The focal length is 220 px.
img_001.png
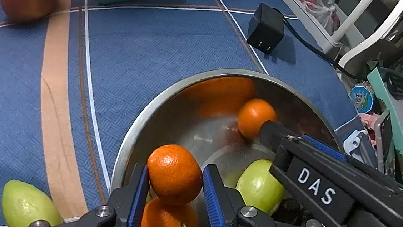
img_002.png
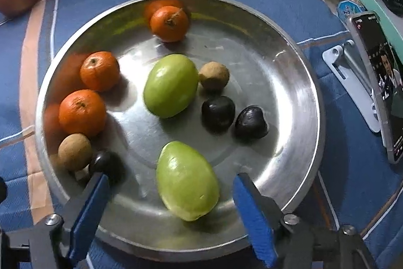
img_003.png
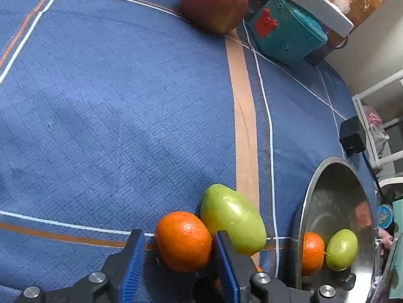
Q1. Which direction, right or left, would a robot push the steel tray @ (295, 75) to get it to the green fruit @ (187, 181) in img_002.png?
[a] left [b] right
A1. a

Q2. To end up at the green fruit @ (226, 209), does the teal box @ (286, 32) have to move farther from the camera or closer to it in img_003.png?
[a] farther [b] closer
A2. b

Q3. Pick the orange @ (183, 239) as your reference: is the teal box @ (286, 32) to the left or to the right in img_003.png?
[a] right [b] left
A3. a

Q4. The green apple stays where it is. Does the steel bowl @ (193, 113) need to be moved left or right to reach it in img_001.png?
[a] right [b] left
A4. a

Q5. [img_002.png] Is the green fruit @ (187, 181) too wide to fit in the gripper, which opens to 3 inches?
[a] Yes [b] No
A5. b

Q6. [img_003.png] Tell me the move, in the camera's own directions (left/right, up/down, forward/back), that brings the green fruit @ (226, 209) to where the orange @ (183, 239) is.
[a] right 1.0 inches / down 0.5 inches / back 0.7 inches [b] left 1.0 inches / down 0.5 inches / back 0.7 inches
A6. b

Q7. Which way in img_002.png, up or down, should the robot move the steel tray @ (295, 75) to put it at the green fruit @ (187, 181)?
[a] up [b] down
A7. b

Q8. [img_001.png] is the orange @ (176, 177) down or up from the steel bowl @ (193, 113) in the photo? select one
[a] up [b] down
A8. b

